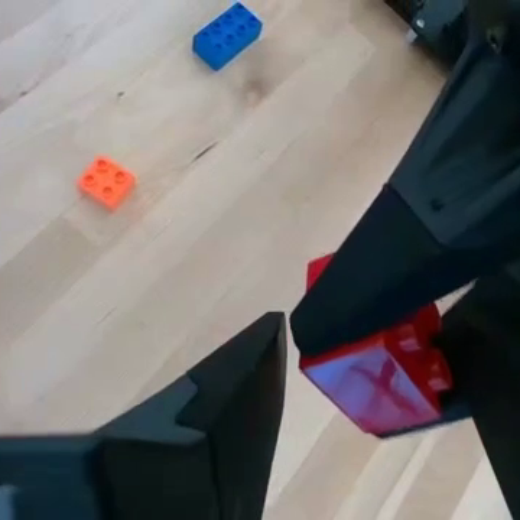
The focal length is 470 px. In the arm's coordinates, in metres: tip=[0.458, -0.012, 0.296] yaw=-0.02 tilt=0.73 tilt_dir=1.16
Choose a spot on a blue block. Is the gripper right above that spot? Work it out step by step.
Blue block: at (224, 38)
Spot straight below the gripper: (367, 339)
Offset right in the image ≈ -0.016 m
Offset up in the image ≈ 0.317 m
Image right, in the arm's axes = (cos(yaw), sin(yaw)) = (cos(-0.02), sin(-0.02)) = (1.000, -0.020)
Image up, in the arm's axes = (-sin(yaw), cos(yaw)) = (0.020, 1.000)
Move = offset right * image right + offset up * image up = -0.016 * (1.000, -0.020) + 0.317 * (0.020, 1.000) = (-0.010, 0.317) m
New position = tip + move = (0.458, -0.012) + (-0.010, 0.317) = (0.448, 0.305) m
Length of the move = sqrt((-0.010)^2 + 0.317^2) = 0.317 m
Lined up (within 0.02 m)? 0.317 >= 0.02, so no
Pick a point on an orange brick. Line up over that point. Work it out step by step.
Orange brick: at (104, 181)
Spot straight below the gripper: (367, 339)
Offset right in the image ≈ -0.101 m
Offset up in the image ≈ 0.159 m
Image right, in the arm's axes = (cos(yaw), sin(yaw)) = (cos(-0.02), sin(-0.02)) = (1.000, -0.020)
Image up, in the arm's axes = (-sin(yaw), cos(yaw)) = (0.020, 1.000)
Move = offset right * image right + offset up * image up = -0.101 * (1.000, -0.020) + 0.159 * (0.020, 1.000) = (-0.098, 0.161) m
New position = tip + move = (0.458, -0.012) + (-0.098, 0.161) = (0.360, 0.149) m
Length of the move = sqrt((-0.098)^2 + 0.161^2) = 0.188 m
Lined up to begin with (within 0.02 m)? 0.188 >= 0.02, so no
